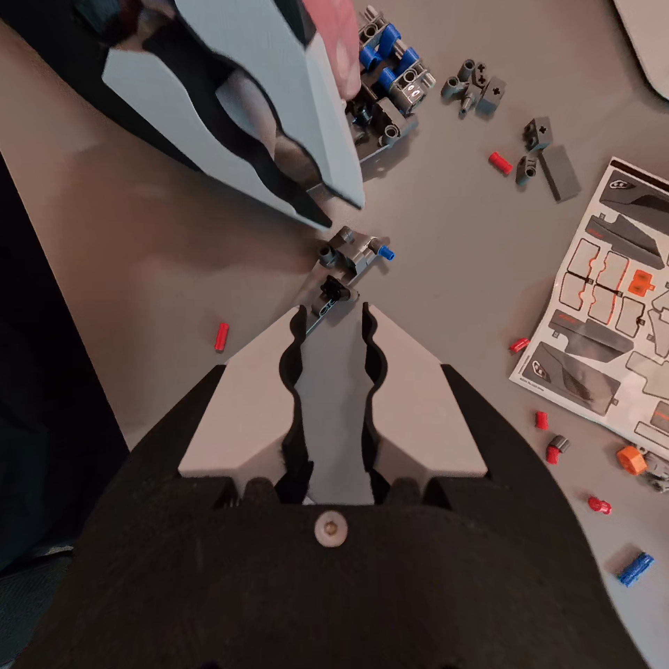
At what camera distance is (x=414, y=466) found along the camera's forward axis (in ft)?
0.212

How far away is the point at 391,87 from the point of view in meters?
0.152

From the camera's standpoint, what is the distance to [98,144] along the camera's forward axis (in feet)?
0.522

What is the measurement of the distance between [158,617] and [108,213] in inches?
7.52

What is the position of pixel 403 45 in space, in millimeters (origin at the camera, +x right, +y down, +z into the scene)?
(37, -156, 152)

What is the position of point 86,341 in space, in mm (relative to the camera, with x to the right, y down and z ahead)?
(-137, 4, 155)

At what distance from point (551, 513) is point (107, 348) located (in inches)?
7.82

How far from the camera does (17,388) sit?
0.690ft

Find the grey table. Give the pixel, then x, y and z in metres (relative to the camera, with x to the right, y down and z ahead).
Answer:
[452,253], at (0.073, -0.050, 0.173)

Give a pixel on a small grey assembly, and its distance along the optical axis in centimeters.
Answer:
(344, 260), 16.4 centimeters

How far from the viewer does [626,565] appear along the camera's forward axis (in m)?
0.173

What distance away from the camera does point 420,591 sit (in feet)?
0.139

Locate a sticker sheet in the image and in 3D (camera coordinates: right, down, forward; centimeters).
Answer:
(608, 318), at (16.8, -1.0, 17.2)

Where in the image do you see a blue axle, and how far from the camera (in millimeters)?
(635, 574), 169 millimeters

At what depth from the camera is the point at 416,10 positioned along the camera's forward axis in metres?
0.176

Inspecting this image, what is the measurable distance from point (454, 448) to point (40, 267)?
356mm

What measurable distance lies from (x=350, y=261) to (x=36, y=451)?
11.05 inches

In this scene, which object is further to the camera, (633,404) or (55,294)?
(55,294)

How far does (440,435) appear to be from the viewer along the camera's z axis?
71 mm

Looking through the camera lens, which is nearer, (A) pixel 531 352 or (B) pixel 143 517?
(B) pixel 143 517

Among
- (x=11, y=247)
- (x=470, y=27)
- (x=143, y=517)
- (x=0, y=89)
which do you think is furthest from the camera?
(x=11, y=247)
